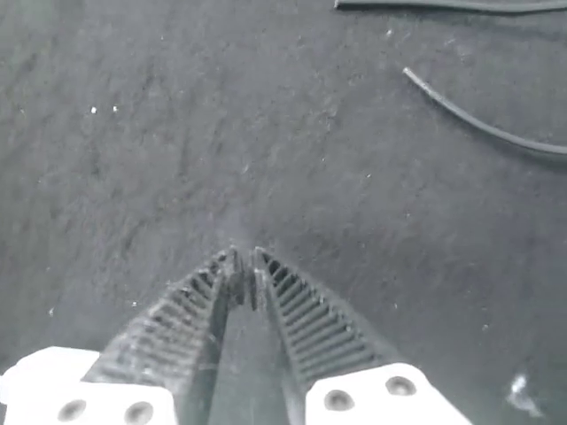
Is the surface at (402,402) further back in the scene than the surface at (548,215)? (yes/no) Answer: No.
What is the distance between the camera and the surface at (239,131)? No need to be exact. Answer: 6 inches.
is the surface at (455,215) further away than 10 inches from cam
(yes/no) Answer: No.
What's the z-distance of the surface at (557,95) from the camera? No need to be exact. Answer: 6 inches.
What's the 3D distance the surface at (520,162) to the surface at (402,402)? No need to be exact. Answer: 5 inches.
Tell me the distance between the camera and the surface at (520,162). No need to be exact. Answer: 6 inches.
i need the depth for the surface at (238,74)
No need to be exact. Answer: 6 inches.
